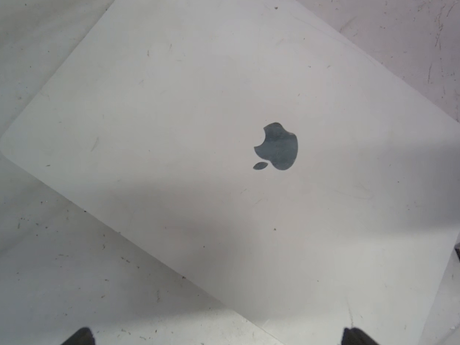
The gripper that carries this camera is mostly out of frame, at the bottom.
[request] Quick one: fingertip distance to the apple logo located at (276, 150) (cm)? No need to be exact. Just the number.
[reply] 12
